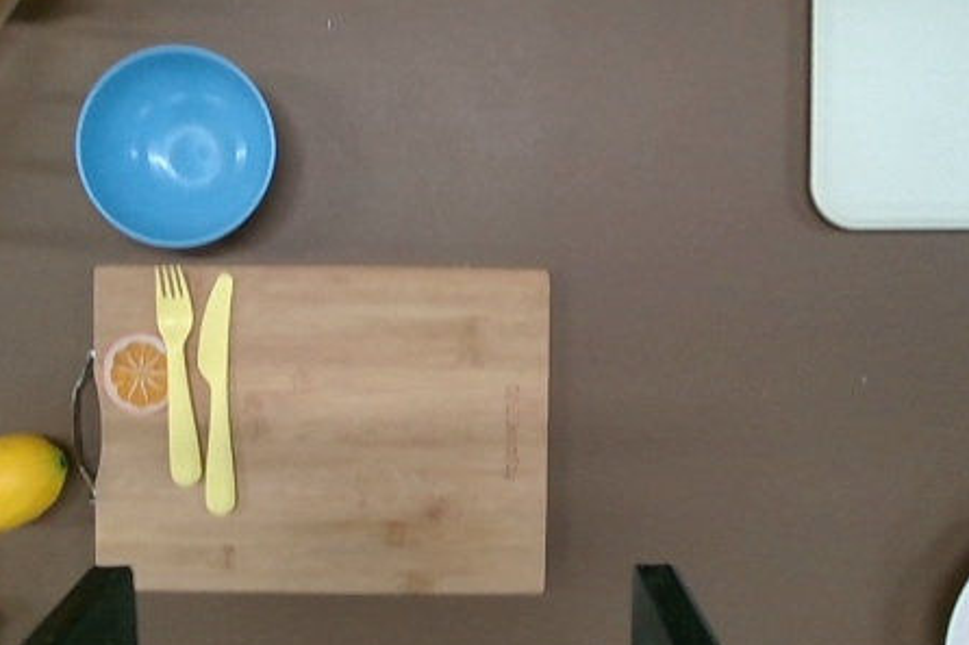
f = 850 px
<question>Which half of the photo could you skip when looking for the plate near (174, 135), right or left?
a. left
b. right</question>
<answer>b.</answer>
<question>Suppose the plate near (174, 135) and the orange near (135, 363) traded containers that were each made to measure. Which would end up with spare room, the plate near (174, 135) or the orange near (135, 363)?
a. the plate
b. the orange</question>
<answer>b.</answer>
